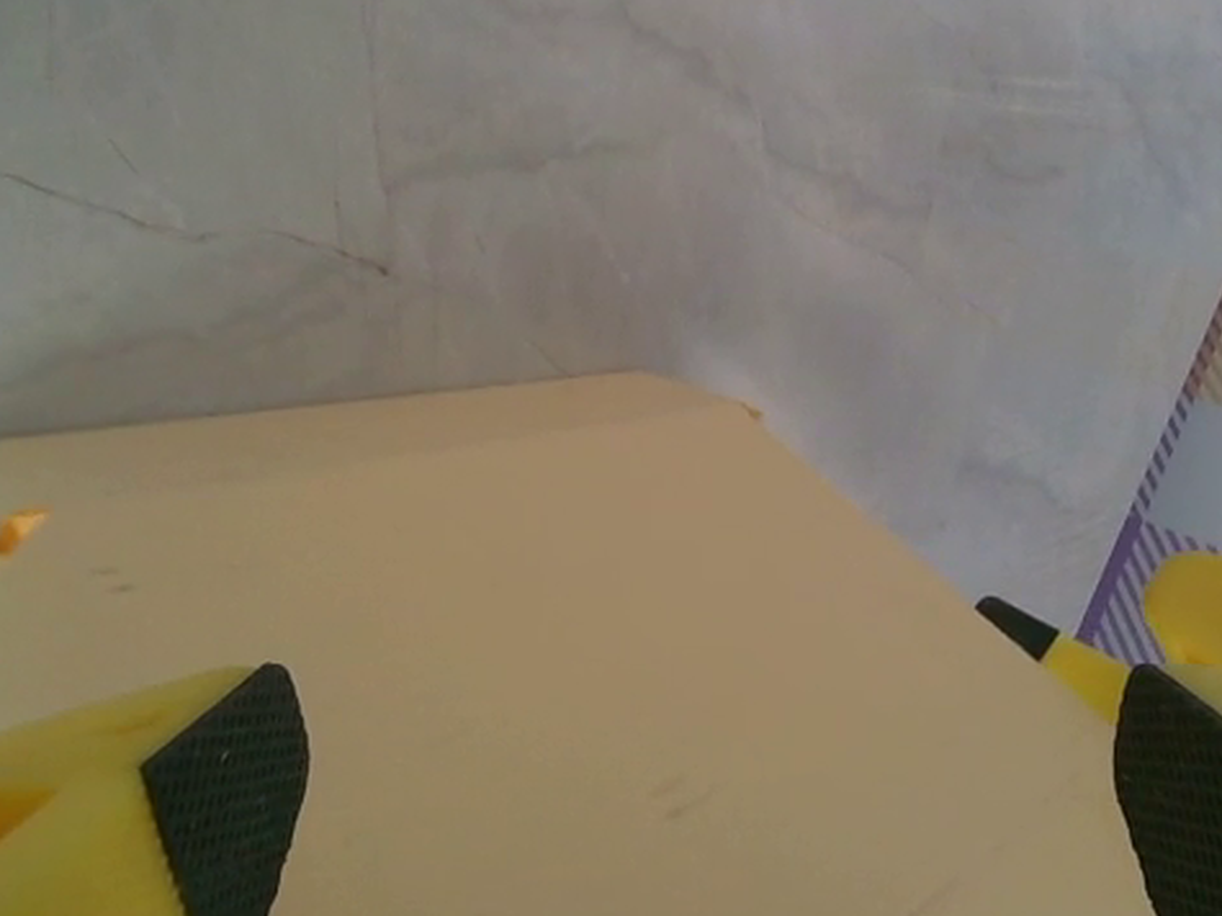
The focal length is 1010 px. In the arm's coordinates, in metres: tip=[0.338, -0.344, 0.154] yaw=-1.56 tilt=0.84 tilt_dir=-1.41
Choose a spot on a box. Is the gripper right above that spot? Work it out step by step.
Box: pixel (531, 647)
Going straight down, the gripper lands at: (144, 371)
Error right in the image ≈ 0.019 m
Error up in the image ≈ -0.028 m
Image right, in the arm's axes = (cos(yaw), sin(yaw)) = (cos(-1.56), sin(-1.56)) = (0.011, -1.000)
Image up, in the arm's axes = (-sin(yaw), cos(yaw)) = (1.000, 0.011)
Move = error right * image right + error up * image up = 0.019 * (0.011, -1.000) + (-0.028) * (1.000, 0.011) = (-0.028, -0.019) m
Target = tip + move = (0.338, -0.344) + (-0.028, -0.019) = (0.310, -0.363) m
Distance to move = sqrt((-0.028)^2 + (-0.019)^2) = 0.034 m
Lined up (within 0.02 m)? 0.034 >= 0.02, so no
